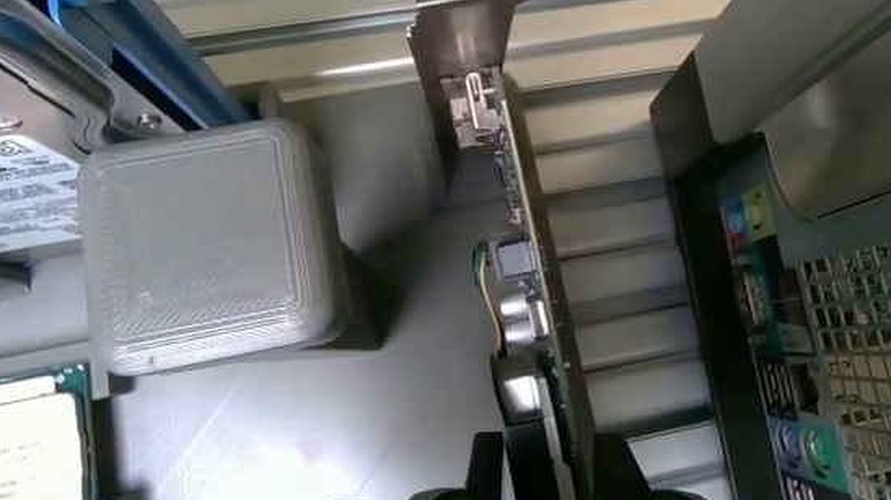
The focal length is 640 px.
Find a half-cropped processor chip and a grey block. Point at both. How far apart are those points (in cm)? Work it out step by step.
Half-cropped processor chip: at (25, 468), depth ≈ 18.3 cm
Grey block: at (212, 248), depth ≈ 7.5 cm
Offset across the image ≈ 12.5 cm
Depth offset = 18.3 - 7.5 = 10.8 cm
Distance = √(offset across the image² + depth offset²) = √(12.5² + 10.8²) = 16.5 cm
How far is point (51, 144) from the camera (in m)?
0.125
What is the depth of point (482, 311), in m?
0.214
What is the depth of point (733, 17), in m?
0.159
